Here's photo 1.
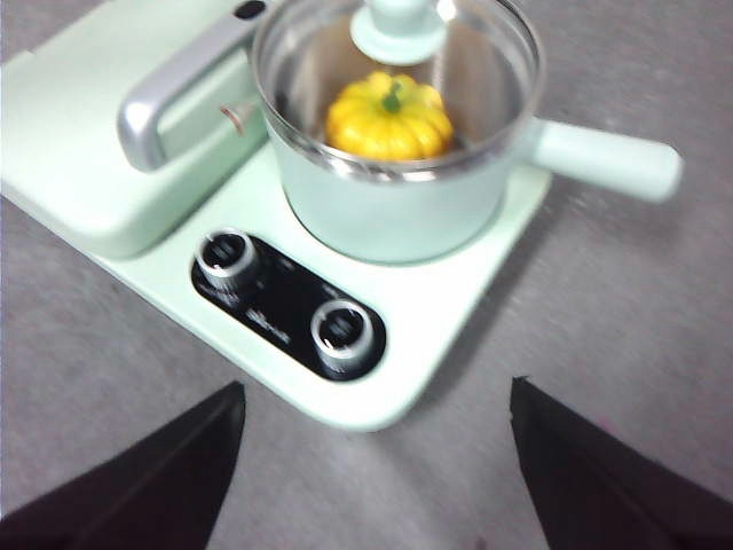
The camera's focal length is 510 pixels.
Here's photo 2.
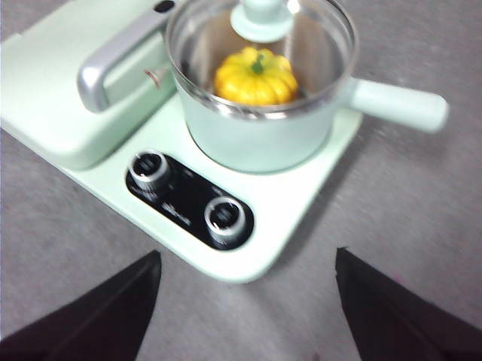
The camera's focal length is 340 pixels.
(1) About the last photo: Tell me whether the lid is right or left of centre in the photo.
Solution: right
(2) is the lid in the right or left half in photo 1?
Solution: right
